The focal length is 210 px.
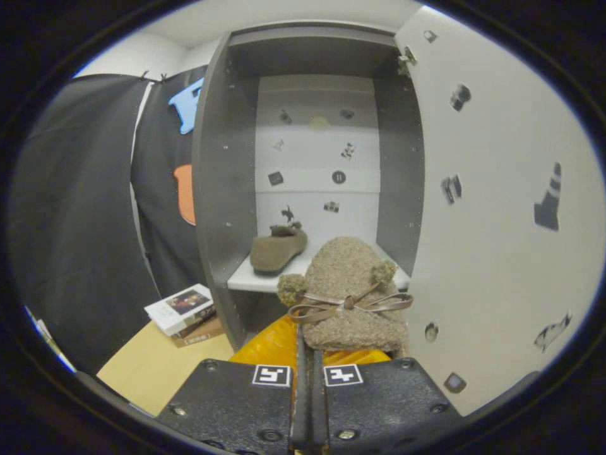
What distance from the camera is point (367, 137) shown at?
0.524 metres

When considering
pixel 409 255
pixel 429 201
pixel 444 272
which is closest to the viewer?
pixel 444 272

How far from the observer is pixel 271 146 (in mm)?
541

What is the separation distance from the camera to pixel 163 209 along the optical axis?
807 millimetres

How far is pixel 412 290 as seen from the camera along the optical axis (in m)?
0.306

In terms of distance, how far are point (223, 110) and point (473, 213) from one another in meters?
0.439

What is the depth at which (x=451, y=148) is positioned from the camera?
202 millimetres

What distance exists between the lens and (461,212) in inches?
7.72

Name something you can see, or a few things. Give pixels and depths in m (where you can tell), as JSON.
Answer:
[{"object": "grey shoe cabinet", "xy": [223, 189], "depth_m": 0.360}, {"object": "fuzzy brown shoe", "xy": [350, 294]}, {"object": "white cabinet door", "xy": [494, 208]}]

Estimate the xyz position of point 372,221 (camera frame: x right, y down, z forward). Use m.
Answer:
(0.200, -0.021, 0.570)

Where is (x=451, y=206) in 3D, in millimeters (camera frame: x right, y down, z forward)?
(191, -34, 218)

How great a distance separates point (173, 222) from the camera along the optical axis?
2.669 ft

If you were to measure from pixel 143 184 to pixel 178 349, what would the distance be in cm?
85.4

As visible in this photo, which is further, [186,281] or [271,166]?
[186,281]

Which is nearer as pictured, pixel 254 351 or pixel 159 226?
pixel 254 351

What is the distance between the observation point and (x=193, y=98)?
0.724 m

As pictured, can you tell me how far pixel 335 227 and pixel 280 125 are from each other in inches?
14.74

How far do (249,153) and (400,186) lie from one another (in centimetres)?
37.9
